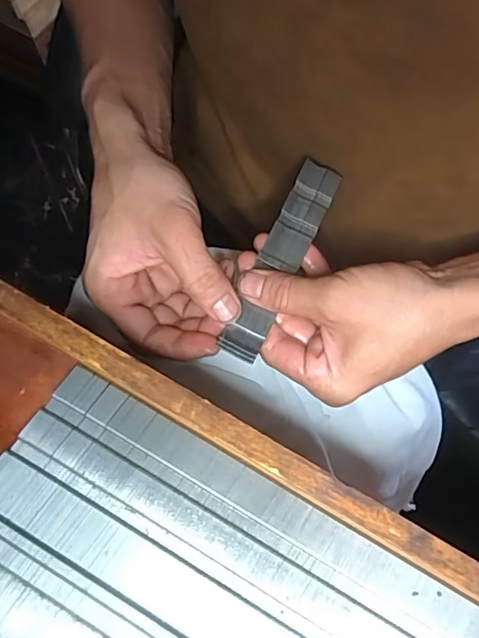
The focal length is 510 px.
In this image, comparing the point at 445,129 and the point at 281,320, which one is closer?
the point at 445,129

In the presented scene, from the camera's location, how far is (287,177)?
38.2 centimetres

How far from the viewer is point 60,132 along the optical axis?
1.300m

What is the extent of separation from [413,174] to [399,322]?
0.095 metres

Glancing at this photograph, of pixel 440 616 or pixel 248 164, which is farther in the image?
pixel 248 164

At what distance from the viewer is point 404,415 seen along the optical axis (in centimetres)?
41.8

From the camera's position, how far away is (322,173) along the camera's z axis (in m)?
0.337

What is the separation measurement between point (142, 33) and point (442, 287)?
0.858 ft

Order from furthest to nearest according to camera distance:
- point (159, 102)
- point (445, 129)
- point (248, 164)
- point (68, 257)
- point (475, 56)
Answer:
point (68, 257)
point (248, 164)
point (159, 102)
point (445, 129)
point (475, 56)

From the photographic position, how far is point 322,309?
277 mm

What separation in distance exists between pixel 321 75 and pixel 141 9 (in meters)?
0.157

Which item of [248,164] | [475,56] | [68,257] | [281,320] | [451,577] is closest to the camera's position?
[451,577]

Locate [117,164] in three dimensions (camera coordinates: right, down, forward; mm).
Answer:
(-67, -86, 296)

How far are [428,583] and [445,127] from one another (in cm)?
22.6

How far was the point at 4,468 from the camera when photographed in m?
0.238

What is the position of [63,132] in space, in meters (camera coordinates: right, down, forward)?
(-0.420, -0.449, 1.293)

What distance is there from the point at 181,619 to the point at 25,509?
84 mm

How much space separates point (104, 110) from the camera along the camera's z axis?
1.034 ft

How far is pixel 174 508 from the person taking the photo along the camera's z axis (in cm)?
23.1

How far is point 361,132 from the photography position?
305 mm

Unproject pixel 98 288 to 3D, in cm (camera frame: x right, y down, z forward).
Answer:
(-8.0, -1.7, 30.1)

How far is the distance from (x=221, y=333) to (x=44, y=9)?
3.565 feet

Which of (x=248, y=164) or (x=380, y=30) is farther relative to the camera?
(x=248, y=164)
